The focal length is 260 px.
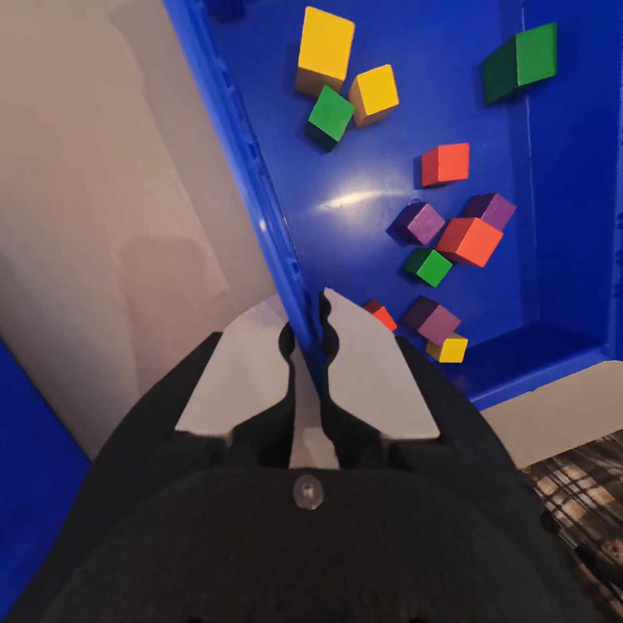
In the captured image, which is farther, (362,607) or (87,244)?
(87,244)

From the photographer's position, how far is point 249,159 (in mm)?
88

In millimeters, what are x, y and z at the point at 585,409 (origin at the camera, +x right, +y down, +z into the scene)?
(294, 106, 280)

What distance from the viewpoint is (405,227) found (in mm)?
172

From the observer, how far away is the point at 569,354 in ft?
0.635

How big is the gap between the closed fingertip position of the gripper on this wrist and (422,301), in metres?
0.104

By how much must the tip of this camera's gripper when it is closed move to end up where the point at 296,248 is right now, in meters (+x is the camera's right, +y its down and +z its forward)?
(-0.010, -0.034, 0.041)

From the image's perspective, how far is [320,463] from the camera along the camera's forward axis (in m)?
0.248

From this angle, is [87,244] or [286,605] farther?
[87,244]

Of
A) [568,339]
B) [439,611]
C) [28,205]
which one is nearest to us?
[439,611]

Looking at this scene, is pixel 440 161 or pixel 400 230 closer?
pixel 440 161

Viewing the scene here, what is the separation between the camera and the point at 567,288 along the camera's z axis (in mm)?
200

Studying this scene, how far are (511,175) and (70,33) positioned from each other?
0.281 metres

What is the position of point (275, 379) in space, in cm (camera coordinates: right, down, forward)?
(-1.1, 2.0, 7.7)

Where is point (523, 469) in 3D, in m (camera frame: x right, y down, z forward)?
(0.263, 0.196, 0.324)

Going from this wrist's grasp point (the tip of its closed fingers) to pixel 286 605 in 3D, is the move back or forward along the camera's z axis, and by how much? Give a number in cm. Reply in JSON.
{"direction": "back", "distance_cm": 10.6}

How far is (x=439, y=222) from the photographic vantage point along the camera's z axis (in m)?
0.173

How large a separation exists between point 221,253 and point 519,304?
0.807 feet

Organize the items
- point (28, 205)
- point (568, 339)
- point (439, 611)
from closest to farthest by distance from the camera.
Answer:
1. point (439, 611)
2. point (28, 205)
3. point (568, 339)

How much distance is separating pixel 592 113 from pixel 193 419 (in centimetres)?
25.0

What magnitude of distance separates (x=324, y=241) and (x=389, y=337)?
4.38 inches

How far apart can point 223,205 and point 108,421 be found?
18.7 cm

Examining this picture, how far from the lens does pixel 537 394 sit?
0.864 feet

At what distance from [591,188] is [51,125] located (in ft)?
1.056

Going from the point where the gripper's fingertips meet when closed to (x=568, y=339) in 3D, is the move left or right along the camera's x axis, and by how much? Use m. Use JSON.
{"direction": "right", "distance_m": 0.203}

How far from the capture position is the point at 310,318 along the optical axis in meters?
0.121

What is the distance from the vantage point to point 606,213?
16.1 centimetres
